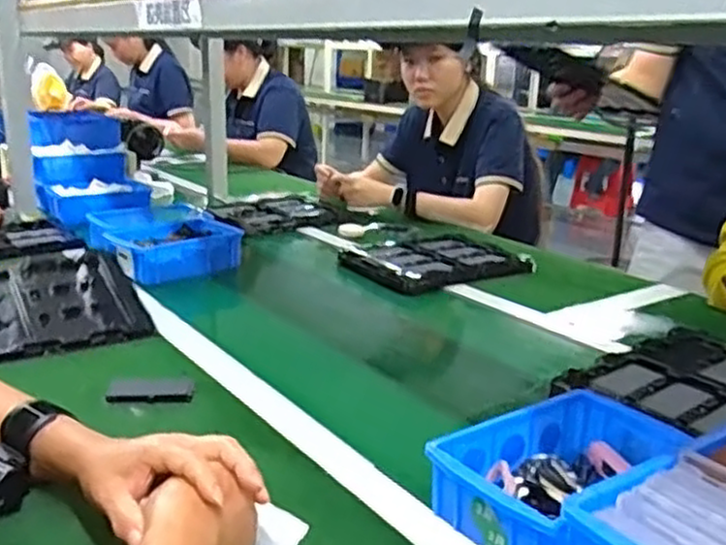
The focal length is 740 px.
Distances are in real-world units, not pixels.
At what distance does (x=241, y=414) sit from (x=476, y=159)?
1078mm

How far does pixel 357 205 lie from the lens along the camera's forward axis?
1633 mm

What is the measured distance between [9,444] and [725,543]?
0.530 m

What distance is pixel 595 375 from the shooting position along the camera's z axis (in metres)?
0.823

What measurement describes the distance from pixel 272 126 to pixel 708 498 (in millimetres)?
2096

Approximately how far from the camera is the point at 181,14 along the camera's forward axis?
873mm

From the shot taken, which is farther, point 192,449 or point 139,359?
point 139,359

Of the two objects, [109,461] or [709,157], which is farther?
[709,157]

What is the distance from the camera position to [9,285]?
3.295 ft

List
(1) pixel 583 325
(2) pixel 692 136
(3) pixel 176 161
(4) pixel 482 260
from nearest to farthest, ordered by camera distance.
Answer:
(1) pixel 583 325
(4) pixel 482 260
(2) pixel 692 136
(3) pixel 176 161

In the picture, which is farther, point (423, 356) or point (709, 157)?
point (423, 356)

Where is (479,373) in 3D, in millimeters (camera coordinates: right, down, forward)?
(302, 263, 1934)

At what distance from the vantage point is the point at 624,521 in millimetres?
479

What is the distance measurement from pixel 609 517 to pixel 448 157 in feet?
4.514

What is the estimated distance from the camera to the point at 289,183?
2310mm

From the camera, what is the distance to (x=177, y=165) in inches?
94.79

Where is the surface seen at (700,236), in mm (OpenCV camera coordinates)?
(687, -74, 1521)

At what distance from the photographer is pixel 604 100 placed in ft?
4.427

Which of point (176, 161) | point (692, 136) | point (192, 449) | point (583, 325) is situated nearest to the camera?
point (192, 449)

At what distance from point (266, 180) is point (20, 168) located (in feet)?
2.681

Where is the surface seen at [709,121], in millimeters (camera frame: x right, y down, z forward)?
(685, -298, 1478)

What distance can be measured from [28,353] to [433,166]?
1.145 meters

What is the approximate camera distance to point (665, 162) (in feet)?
4.957
